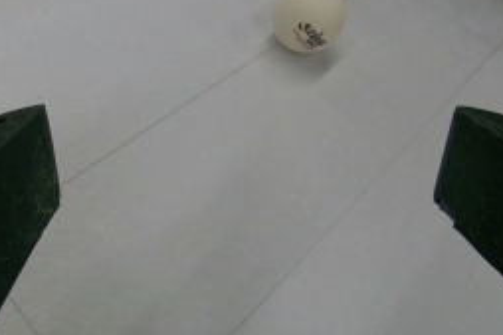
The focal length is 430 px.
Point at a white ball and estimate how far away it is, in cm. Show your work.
Pixel: (307, 8)
Opposite edges: (272, 14), (345, 14)
Apparent span = 345 - 272 = 73 px
True span ≈ 3.8 cm
Depth = focal length · true span / apparent span = 430 · 3.8 / 73 = 22.4 cm
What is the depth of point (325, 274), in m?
0.176
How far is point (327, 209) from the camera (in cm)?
19.3
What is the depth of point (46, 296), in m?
0.156
